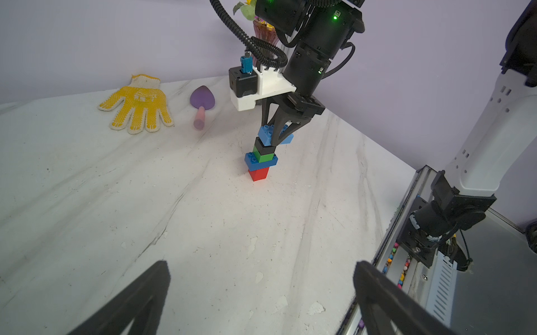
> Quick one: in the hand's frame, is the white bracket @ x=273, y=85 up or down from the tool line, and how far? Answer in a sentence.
The up/down move of the end effector in its own frame that lines it up with the white bracket @ x=273, y=85 is 61 mm up.
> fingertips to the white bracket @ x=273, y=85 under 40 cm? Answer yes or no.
Yes.
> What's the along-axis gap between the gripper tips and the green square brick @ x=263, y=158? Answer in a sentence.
The fingertips would draw even with the green square brick @ x=263, y=158 after a forward move of 282 mm.
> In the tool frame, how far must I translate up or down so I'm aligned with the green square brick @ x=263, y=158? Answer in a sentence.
For the arm to point straight at the green square brick @ x=263, y=158, its up/down shift in gripper coordinates is 73 mm down.
